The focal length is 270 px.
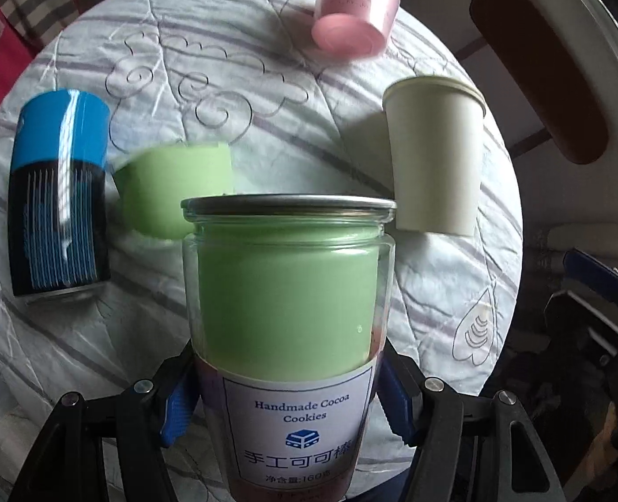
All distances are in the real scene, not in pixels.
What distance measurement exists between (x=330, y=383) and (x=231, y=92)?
0.536 ft

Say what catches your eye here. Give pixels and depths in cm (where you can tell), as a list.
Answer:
- pink cup (354, 13)
- green cup (172, 189): 9.6 cm
- glass jar (289, 324)
- white paper cup (436, 156): 11.7 cm

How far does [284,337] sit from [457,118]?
0.425 feet

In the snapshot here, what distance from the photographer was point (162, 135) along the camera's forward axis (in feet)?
0.442

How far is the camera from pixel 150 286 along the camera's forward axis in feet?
0.438

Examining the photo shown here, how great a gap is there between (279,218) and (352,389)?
5.7 cm

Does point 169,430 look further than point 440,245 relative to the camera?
No

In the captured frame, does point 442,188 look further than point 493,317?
No

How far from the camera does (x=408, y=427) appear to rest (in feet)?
0.219

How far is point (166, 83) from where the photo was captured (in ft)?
0.438

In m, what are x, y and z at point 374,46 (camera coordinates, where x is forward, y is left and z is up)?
(0.133, -0.044, 0.128)

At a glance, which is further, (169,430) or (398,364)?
(398,364)

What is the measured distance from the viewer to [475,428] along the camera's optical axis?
0.209 ft

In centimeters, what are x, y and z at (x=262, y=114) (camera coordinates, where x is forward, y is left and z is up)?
(14.9, 2.7, 8.3)

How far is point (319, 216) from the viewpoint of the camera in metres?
0.067

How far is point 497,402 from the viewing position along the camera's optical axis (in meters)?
0.067

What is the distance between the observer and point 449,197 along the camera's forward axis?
0.388 ft

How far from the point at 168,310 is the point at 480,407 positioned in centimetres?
15.5
